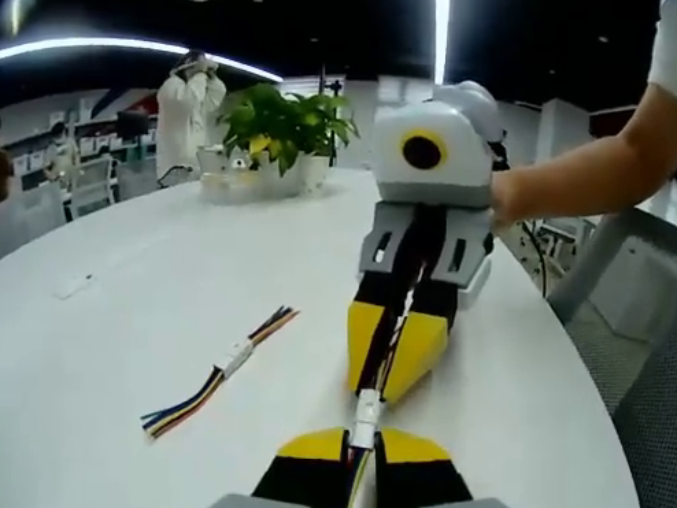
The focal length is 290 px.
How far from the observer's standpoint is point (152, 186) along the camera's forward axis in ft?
8.035

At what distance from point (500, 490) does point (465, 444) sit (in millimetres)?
37

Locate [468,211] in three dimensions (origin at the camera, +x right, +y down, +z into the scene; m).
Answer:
(0.083, -0.030, 0.174)

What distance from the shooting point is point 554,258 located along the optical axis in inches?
106.48

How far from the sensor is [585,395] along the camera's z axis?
14.7cm

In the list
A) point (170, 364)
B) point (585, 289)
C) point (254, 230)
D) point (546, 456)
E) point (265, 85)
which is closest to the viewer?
point (546, 456)

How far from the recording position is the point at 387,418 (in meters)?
0.147

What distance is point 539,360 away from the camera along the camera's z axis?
7.59 inches

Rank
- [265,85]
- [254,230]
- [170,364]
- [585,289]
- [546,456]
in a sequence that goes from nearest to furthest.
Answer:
[546,456]
[170,364]
[585,289]
[254,230]
[265,85]

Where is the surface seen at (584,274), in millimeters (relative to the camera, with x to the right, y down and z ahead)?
(301, 13, 261)

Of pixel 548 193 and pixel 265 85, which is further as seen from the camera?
pixel 265 85

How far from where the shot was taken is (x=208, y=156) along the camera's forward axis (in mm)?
784

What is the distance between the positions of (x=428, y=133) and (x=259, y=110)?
639 millimetres

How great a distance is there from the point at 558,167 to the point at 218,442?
0.362 metres

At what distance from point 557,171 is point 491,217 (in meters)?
0.147

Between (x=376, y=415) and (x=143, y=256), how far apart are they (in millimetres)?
395

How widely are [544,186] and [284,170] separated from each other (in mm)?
593

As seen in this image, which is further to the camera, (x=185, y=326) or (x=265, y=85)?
(x=265, y=85)

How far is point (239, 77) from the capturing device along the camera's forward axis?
4787 mm

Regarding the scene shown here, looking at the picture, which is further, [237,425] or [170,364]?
[170,364]

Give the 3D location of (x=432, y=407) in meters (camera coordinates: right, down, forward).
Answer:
(0.057, 0.094, 0.154)

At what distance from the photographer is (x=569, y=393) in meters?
0.152

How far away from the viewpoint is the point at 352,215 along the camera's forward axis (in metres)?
0.601
